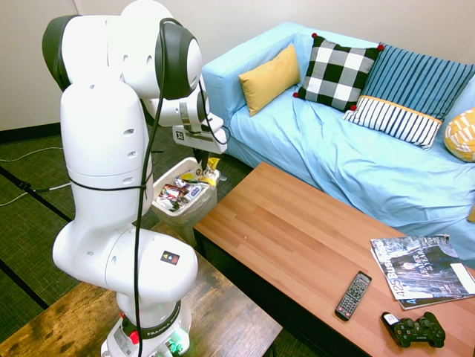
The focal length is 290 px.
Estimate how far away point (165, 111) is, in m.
0.790
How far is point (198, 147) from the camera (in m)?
1.006
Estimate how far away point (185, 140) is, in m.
1.006
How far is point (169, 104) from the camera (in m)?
0.787
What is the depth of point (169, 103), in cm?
78.7
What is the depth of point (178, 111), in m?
0.791
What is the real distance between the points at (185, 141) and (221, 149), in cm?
14.8
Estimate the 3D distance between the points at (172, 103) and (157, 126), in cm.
8.1
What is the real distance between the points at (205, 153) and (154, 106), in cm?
30.9
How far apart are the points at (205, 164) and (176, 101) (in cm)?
31.0
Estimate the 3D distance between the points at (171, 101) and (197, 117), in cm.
8.0
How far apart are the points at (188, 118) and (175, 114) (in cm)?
3.5
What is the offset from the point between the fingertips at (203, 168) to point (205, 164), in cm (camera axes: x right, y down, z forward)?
1.0, -1.3, -1.5
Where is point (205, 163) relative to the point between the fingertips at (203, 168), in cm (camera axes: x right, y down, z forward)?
0.8, -1.8, -2.5
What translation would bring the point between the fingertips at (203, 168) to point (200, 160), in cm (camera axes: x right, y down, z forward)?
-0.7, -2.8, -2.8
